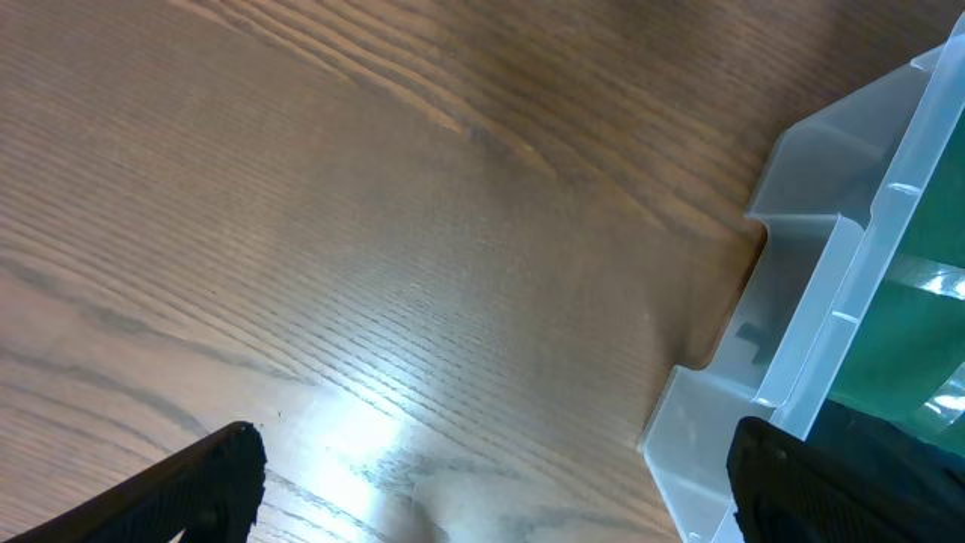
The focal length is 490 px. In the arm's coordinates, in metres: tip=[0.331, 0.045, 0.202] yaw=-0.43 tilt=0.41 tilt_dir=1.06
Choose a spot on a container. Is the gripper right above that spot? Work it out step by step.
Container: at (855, 157)
Where the gripper would land: (471, 309)
Gap right in the picture ≈ 0.190 m
Gap up in the picture ≈ 0.087 m
Picture right, in the arm's axes = (cos(yaw), sin(yaw)) = (cos(-0.43), sin(-0.43)) = (0.909, -0.417)
Picture up, in the arm's axes = (-sin(yaw), cos(yaw)) = (0.417, 0.909)
Move = gap right × picture right + gap up × picture up = 0.190 × (0.909, -0.417) + 0.087 × (0.417, 0.909) = (0.209, 0.000) m
Goal = tip + move = (0.331, 0.045) + (0.209, 0.000) = (0.540, 0.045) m
Distance to move = √(0.209² + 0.000²) = 0.209 m
Lined up (within 0.02 m)? 0.209 ≥ 0.02, so no
